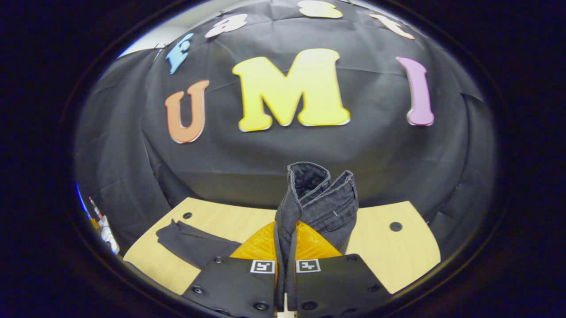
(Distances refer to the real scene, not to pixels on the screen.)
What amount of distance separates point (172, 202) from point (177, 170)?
0.407 m

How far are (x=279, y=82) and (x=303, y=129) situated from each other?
0.184 metres

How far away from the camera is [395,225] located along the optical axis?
0.332 m

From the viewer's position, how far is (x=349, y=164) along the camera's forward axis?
417 mm

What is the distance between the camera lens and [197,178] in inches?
21.92

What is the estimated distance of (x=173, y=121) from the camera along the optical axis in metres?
0.476

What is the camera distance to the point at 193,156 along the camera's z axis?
1.683ft

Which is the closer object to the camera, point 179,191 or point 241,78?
point 241,78

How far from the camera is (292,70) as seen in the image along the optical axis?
0.342 metres

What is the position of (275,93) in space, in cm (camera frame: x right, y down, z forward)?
(-2.6, -23.8, 38.0)

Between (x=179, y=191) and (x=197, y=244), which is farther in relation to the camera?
(x=179, y=191)

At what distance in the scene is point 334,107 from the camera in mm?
363

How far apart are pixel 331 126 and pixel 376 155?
0.186m

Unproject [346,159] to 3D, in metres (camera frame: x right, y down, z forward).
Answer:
(0.196, -0.015, 0.410)

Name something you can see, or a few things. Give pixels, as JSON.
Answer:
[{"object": "table", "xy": [400, 251]}, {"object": "jeans", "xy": [315, 205]}]

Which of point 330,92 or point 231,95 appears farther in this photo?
point 231,95

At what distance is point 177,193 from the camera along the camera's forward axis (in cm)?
65.9

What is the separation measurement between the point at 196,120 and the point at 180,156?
0.720 feet
